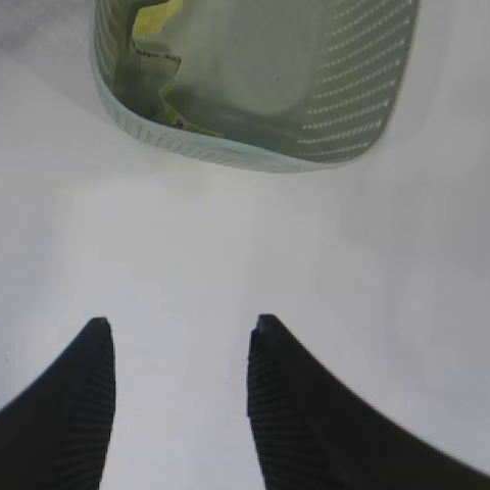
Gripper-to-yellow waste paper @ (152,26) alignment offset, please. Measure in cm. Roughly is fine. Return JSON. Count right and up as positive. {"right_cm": -1, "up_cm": 6}
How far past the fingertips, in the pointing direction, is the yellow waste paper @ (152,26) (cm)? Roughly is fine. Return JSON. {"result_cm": 24}
